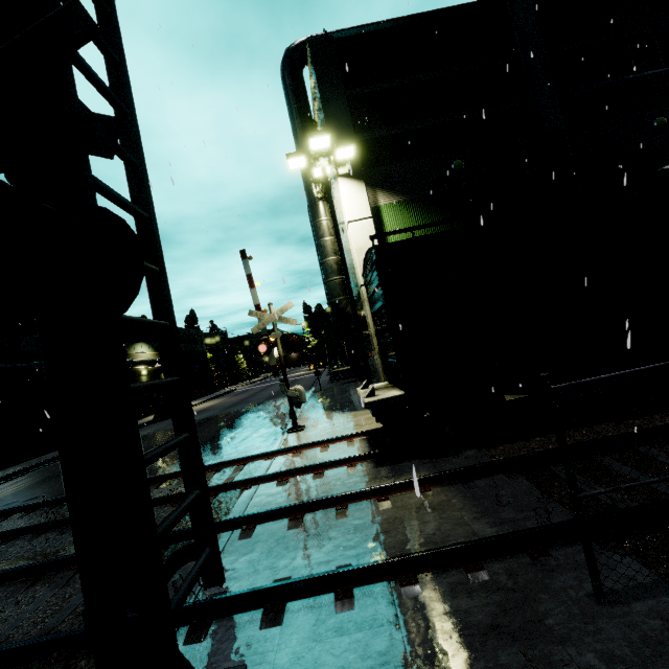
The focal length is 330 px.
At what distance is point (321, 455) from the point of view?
9305 mm

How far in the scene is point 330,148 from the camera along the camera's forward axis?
13.1m

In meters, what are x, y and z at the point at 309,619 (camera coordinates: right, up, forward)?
(-0.26, -3.06, 3.59)

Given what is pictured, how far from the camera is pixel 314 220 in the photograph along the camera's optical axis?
13.9 meters

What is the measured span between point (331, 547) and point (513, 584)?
7.80 feet

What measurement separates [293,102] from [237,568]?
15.9m

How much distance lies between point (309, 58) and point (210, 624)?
1760 centimetres

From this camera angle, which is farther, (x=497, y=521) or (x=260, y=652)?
(x=497, y=521)

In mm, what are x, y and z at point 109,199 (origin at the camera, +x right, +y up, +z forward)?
(-1632, 981, 2424)

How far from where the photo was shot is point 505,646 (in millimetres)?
2844

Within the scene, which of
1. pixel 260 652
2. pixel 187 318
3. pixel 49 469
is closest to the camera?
pixel 260 652

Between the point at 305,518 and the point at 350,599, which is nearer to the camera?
the point at 350,599

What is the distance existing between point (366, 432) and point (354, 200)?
8.54 meters

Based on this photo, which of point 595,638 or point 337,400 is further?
point 337,400

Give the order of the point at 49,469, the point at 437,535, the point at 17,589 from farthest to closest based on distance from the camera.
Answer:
the point at 49,469 → the point at 17,589 → the point at 437,535

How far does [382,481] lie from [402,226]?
31.6 ft

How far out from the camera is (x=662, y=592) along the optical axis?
9.95 feet

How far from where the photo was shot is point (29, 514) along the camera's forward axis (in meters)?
10.1

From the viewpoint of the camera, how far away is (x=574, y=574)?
3438 millimetres

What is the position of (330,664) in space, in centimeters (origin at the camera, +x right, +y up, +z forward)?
(-3, -298, 302)

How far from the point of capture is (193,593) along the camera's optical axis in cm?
422

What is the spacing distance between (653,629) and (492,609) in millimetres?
1210

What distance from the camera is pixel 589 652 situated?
2.65 m
